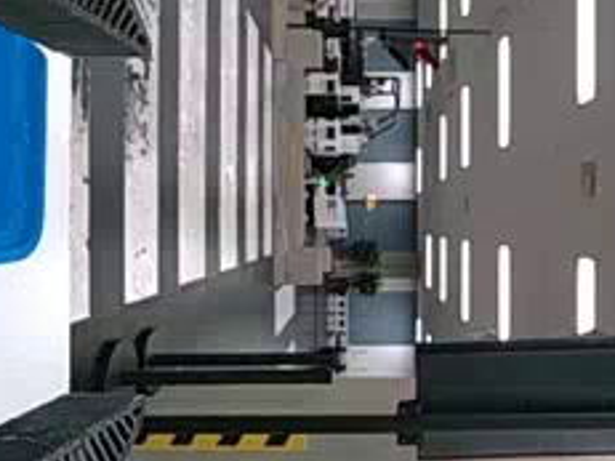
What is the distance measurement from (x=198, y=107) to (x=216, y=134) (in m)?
0.43

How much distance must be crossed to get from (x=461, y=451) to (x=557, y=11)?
4.18 m

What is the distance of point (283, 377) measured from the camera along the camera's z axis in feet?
7.39

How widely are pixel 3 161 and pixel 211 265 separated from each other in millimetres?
3475

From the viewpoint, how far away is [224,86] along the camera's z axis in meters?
4.12

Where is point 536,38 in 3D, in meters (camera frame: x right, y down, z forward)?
(2.108, -1.769, 5.113)

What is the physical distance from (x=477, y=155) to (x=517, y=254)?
2.23 meters

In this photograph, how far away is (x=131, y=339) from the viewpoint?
99.02 inches

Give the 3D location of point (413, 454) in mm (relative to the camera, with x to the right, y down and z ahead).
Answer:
(406, 848, 2158)

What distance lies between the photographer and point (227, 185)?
164.50 inches

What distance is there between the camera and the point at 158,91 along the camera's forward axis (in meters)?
2.84

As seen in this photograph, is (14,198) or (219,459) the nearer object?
(14,198)

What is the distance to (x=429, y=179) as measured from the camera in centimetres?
1067.7

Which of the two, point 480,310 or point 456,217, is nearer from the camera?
point 480,310

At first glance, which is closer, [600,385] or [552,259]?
[600,385]

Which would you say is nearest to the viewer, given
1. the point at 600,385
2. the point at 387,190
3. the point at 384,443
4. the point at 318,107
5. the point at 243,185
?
the point at 600,385

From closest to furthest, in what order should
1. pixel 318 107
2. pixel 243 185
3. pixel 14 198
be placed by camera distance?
pixel 14 198 < pixel 243 185 < pixel 318 107

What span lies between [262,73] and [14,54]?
533.0cm

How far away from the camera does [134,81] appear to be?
256.1 centimetres

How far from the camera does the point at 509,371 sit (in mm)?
1558

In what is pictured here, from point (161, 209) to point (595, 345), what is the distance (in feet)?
6.68

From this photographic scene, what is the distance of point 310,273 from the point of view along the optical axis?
22.118 feet

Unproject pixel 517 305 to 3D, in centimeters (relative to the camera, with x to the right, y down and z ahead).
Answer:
(216.7, 76.8, 576.7)
